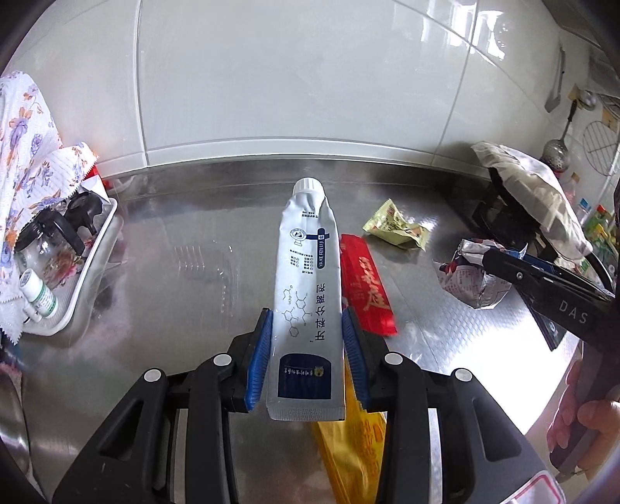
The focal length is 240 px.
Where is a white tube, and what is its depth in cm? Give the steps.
Pixel: (308, 287)
Edges: (273, 301), (341, 298)
Span in pixels = √((341 - 273)² + (301 - 298)²) = 68 px
True span ≈ 3.8 cm
Depth = focal length × true span / span in pixels = 240 × 3.8 / 68 = 13.4 cm
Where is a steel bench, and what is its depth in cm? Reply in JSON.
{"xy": [174, 271], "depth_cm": 24.8}
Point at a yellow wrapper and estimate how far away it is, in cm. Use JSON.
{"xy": [356, 446], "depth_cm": 14.5}
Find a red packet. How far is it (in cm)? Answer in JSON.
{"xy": [368, 287], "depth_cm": 25.4}
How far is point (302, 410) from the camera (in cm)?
9.8
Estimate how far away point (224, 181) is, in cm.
37.7
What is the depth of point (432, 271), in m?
0.307
